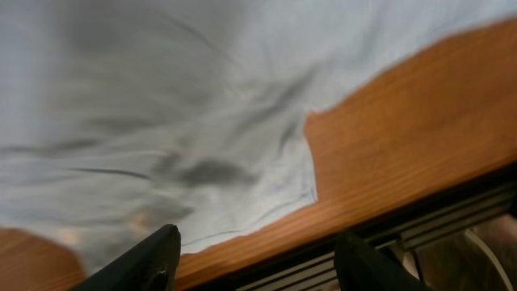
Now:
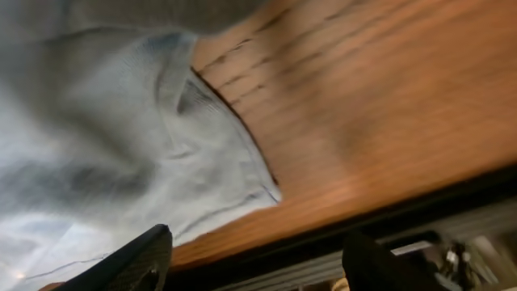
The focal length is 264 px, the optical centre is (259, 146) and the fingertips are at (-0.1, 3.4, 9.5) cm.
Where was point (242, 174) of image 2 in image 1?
[302, 180]
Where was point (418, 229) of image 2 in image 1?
[387, 232]
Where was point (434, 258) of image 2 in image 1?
[398, 254]
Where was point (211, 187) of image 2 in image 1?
[285, 186]
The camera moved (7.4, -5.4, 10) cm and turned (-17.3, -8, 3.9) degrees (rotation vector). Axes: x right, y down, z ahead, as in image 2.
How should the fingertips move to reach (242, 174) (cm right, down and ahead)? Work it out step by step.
In image 1: (302, 180)
Lens distortion: small
Corrected for the turn = (302, 180) rotated by (17.3, 8, -3.9) degrees = (341, 95)
Parallax in x = 341 - 242 = 99 px
Pixels from centre = 341 - 259 = 82 px
Depth = (focal length * move right - pixels from centre * move ahead) / parallax = (264 * 7.4 - 82 * 10) / 99 = (1953.6 - 820) / 99 = 1133.6 / 99 = 11.5 cm
Right of the camera = (x - centre x) * depth / focal length = (242 - 259) * 11.5 / 264 = -0.7 cm
Down from the camera = (y - centre y) * depth / focal length = (174 - 146) * 11.5 / 264 = 1.2 cm
Offset = (right, down, depth) - fingertips = (-0.7, 1.2, 11.5) - (-0.1, 3.4, 9.5) = (-0.6, -2.2, 2.0) cm
Between the fingers? no
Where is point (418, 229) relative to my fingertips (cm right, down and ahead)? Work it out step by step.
In image 1: (387, 232)
Lens distortion: small
Corrected for the turn = (387, 232) rotated by (17.3, 8, -3.9) degrees = (432, 143)
Parallax in y = 143 - 229 = -86 px
Pixels from centre = 143 - 146 = -3 px
Depth = (focal length * move down - pixels from centre * move ahead) / parallax = (264 * (-5.4) - (-3) * 10) / (-86) = (-1425.6 - (-30)) / (-86) = -1395.6 / (-86) = 16.2 cm
Right of the camera ≈ 9.9 cm
Down from the camera ≈ 5.2 cm
Offset = (right, down, depth) - fingertips = (9.9, 5.2, 16.2) - (-0.1, 3.4, 9.5) = (10.0, 1.8, 6.7) cm
Between the fingers? no
